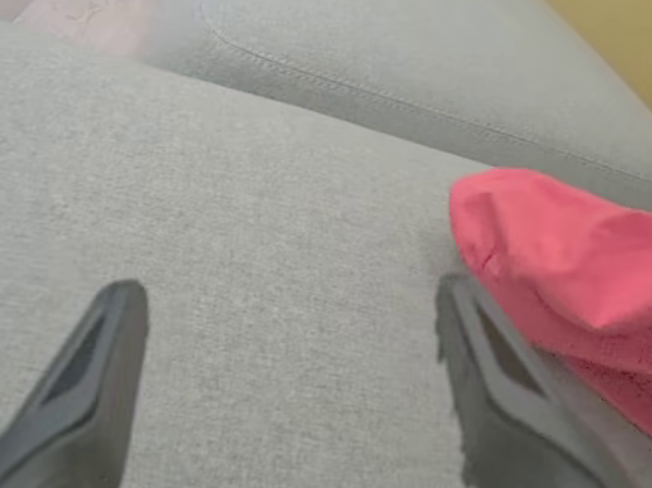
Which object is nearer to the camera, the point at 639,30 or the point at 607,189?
the point at 607,189

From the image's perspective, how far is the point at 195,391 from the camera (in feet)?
0.755

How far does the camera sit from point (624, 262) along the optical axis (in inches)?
10.43

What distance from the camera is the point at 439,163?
1.489ft

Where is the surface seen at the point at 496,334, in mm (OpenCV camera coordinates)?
(21, 11, 93)

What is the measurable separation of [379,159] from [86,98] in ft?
0.545

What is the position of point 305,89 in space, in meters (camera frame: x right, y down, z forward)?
(-0.018, -0.129, 0.608)

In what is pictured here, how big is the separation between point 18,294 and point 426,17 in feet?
1.923

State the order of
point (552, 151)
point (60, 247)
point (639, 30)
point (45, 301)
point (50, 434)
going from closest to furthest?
point (50, 434)
point (45, 301)
point (60, 247)
point (552, 151)
point (639, 30)

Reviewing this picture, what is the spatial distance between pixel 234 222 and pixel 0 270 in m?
0.099

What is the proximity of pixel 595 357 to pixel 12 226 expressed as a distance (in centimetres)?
21.7

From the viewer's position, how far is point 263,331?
261 millimetres

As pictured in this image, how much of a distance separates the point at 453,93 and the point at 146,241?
0.440 metres

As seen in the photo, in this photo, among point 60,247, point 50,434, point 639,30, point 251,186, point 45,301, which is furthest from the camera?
point 639,30

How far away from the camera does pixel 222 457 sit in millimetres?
215

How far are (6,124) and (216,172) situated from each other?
0.095 meters

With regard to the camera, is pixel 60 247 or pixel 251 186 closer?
pixel 60 247

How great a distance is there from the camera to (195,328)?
0.251m

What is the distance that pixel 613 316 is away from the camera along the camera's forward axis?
25.2 cm

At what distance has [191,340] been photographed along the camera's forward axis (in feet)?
0.806

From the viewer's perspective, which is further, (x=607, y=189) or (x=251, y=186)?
(x=607, y=189)

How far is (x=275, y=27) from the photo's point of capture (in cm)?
62.9

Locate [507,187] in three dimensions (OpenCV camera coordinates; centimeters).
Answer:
(7.5, -2.3, 30.8)
